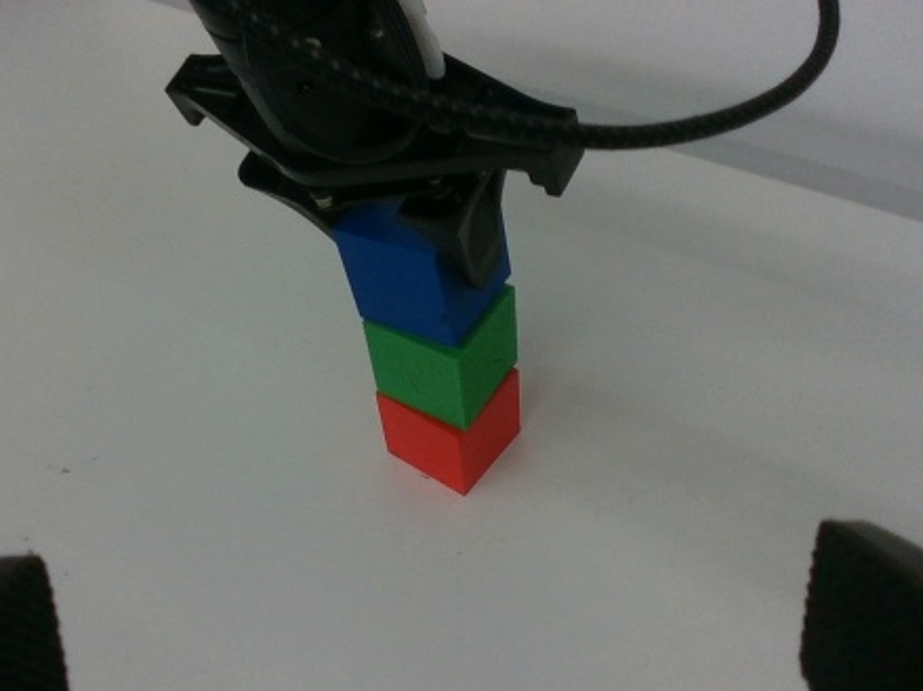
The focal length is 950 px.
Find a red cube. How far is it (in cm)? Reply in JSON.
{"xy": [448, 429], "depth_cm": 43.9}
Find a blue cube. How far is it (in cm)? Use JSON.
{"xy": [411, 267], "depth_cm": 36.7}
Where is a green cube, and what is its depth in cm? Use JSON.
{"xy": [442, 362], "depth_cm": 40.3}
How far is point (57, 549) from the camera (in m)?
0.48
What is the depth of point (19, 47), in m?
0.80
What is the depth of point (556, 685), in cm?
40.4
